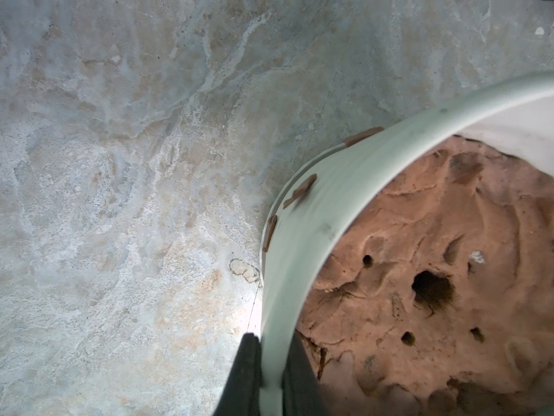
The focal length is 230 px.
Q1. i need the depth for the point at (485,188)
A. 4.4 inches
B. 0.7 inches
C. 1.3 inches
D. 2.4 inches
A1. A

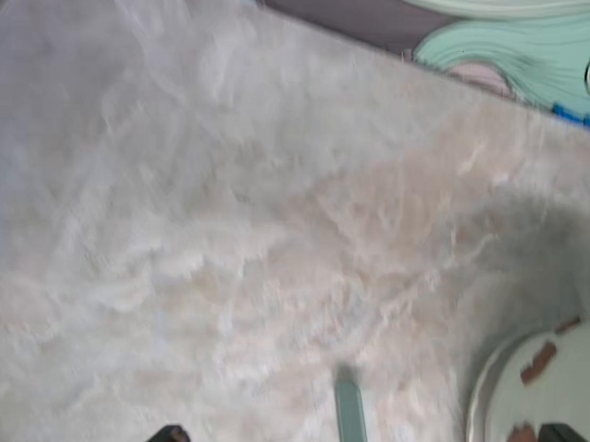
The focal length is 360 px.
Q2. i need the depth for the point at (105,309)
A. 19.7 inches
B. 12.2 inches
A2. B

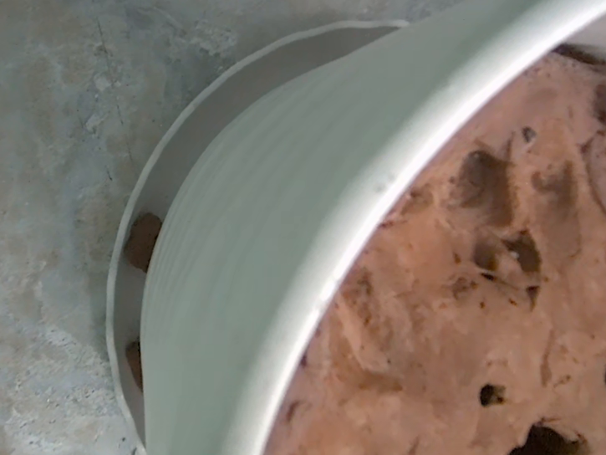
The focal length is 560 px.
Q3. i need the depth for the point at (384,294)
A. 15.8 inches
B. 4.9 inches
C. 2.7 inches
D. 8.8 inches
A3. B

